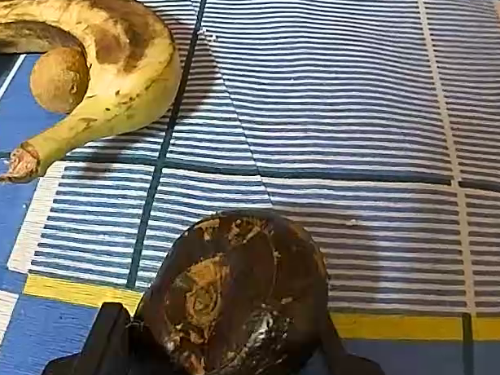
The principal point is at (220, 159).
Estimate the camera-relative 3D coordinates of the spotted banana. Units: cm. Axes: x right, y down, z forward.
-3.7, -4.1, 16.3

